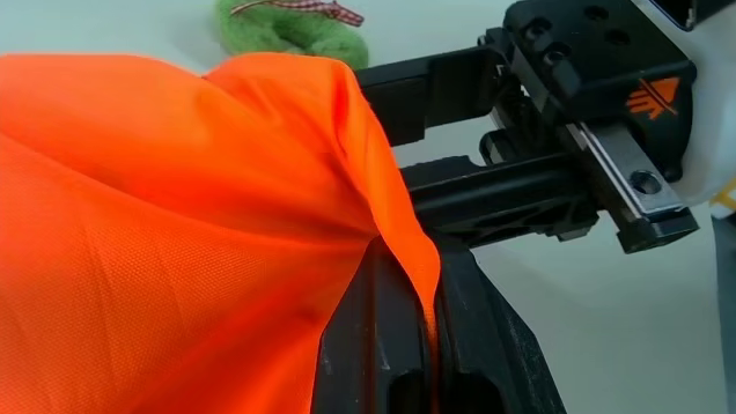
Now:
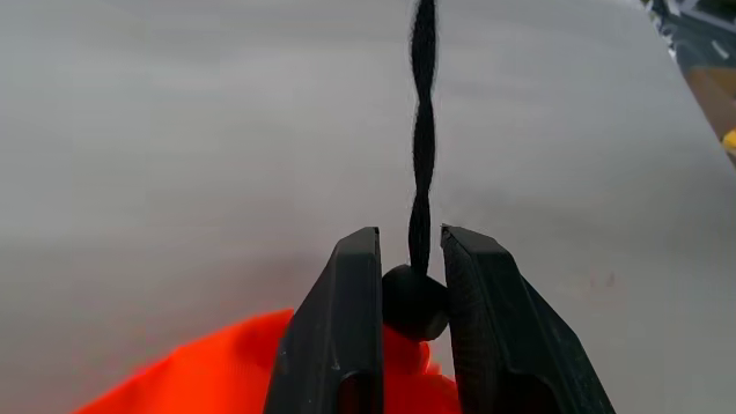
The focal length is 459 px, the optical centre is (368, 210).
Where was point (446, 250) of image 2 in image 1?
on the gripper
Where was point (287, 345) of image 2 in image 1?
on the gripper
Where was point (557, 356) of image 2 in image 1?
on the gripper
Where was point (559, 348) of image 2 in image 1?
on the gripper
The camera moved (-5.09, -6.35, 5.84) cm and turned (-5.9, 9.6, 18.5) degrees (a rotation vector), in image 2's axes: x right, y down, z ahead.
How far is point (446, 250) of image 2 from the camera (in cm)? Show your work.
In image 1: it moves with the camera, so can't triangulate
Depth ~ 9.4 cm
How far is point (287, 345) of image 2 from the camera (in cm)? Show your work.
In image 1: it moves with the camera, so can't triangulate
Depth ~ 6.7 cm
